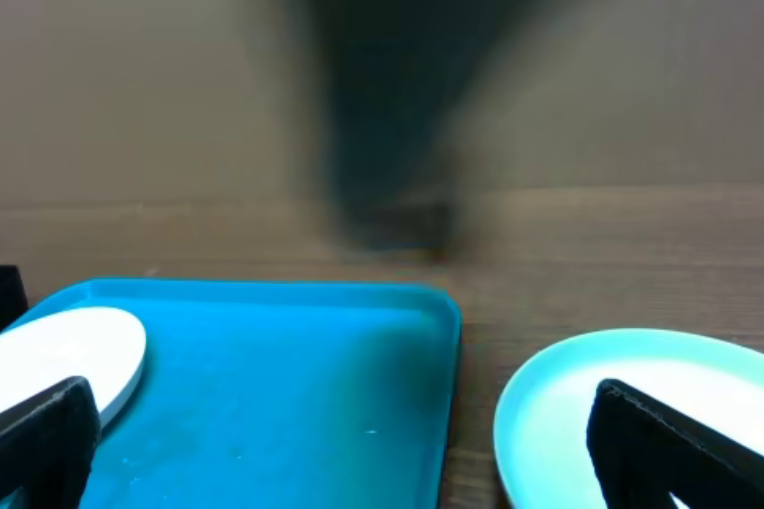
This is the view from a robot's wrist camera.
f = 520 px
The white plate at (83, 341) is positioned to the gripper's left.
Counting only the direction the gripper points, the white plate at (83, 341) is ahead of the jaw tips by 28.5 centimeters.
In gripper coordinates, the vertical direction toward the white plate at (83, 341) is down.
